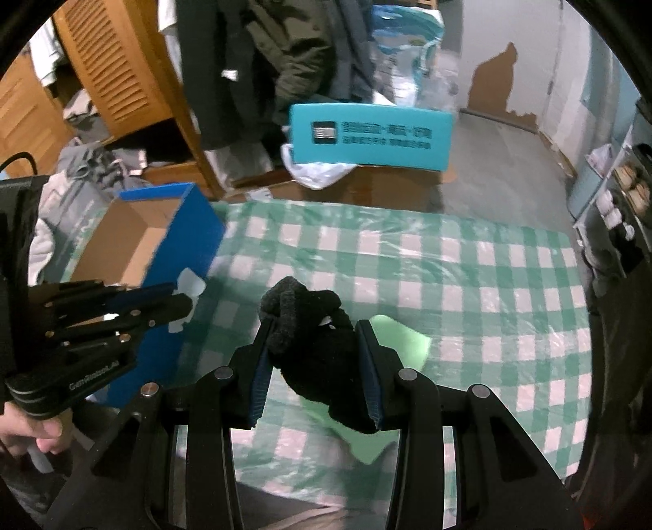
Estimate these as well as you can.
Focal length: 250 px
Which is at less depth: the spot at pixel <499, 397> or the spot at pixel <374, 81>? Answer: spot at pixel <499, 397>
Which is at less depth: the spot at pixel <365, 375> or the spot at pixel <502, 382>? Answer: spot at pixel <365, 375>
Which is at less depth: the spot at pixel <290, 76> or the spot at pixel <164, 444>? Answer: spot at pixel <164, 444>
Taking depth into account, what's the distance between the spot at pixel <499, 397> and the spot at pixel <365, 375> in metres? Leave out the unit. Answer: 0.274
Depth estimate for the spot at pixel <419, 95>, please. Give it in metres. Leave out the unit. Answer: 0.413
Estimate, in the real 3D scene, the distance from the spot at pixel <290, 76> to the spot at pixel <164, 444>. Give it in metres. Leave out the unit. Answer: 0.551
